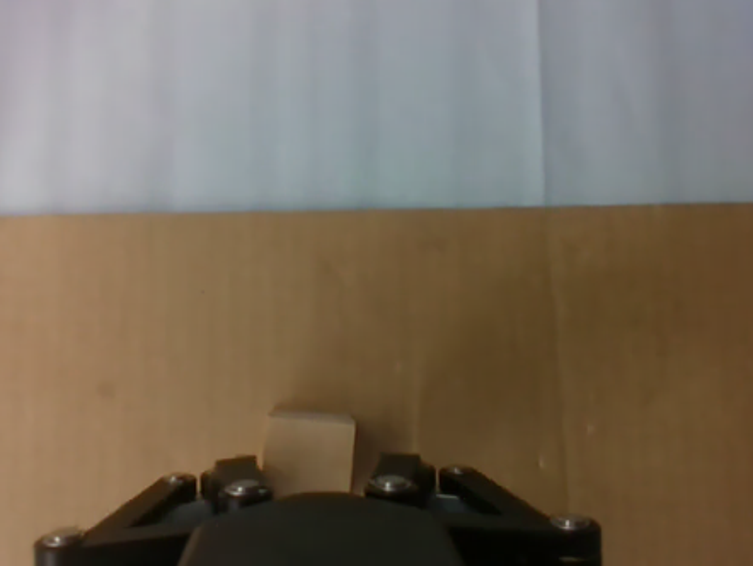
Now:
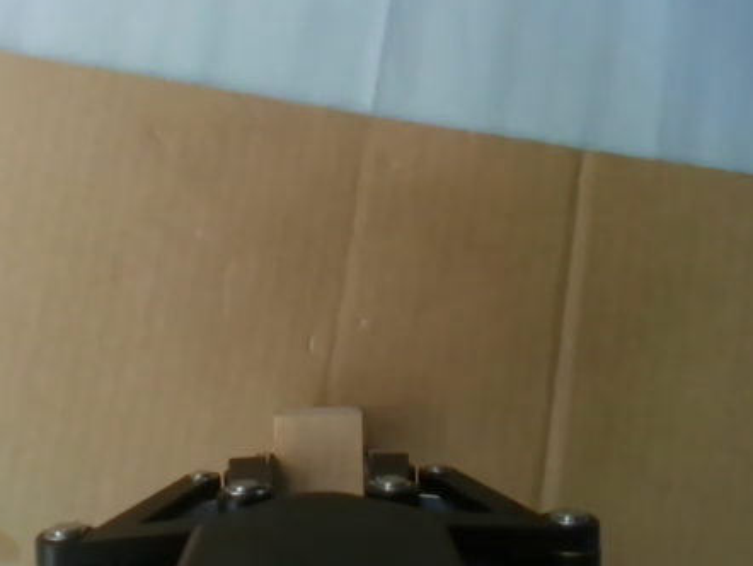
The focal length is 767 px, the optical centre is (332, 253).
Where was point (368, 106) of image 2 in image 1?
[541, 198]
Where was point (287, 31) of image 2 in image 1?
[439, 135]
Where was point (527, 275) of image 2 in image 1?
[747, 345]
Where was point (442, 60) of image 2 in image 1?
[604, 135]
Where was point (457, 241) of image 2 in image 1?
[666, 323]
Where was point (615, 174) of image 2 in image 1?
out of view
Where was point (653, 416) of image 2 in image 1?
out of view
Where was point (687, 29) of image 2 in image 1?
out of view
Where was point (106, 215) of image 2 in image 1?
[297, 364]
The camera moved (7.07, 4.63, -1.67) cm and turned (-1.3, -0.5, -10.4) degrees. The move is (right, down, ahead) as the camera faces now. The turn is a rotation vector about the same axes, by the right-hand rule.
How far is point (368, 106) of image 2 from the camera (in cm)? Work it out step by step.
Match in image 1: (541, 198)
Lens distortion: small
Without the rotation = (541, 198) rotated by (1.3, 0.5, 10.4) degrees = (557, 220)
Shift in x = 557 − 368 = 189 px
Pixels from centre = 557 − 332 = 225 px
Depth = (focal length × move right − pixels from centre × move ahead) ÷ shift = (767 × 7.07 − 225 × (-1.67)) ÷ 189 = (5422.69 − (-375.75)) ÷ 189 = 5798.44 ÷ 189 = 30.7 cm
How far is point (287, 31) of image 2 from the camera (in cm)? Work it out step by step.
Match in image 1: (439, 135)
Lens distortion: small
Without the rotation = (439, 135) rotated by (1.3, 0.5, 10.4) degrees = (467, 139)
Shift in x = 467 − 287 = 180 px
Pixels from centre = 467 − 332 = 135 px
Depth = (focal length × move right − pixels from centre × move ahead) ÷ shift = (767 × 7.07 − 135 × (-1.67)) ÷ 180 = (5422.69 − (-225.45)) ÷ 180 = 5648.14 ÷ 180 = 31.4 cm
